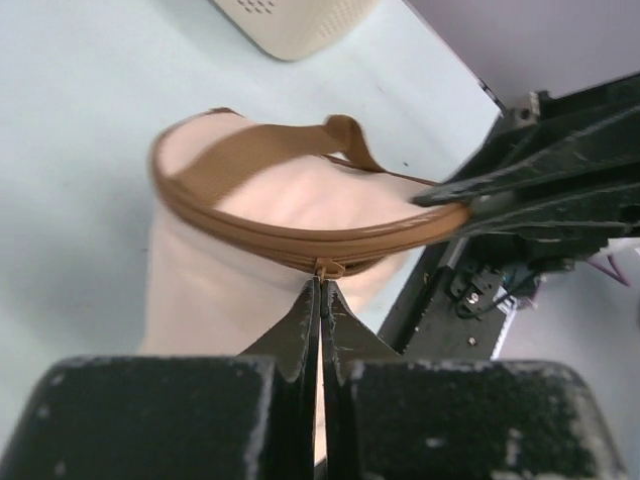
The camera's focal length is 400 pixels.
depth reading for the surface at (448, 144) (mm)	567
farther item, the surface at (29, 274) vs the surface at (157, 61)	surface at (157, 61)
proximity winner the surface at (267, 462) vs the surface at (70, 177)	surface at (267, 462)
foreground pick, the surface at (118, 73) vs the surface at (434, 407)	surface at (434, 407)
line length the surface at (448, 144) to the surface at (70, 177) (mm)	469
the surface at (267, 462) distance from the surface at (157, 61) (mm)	455
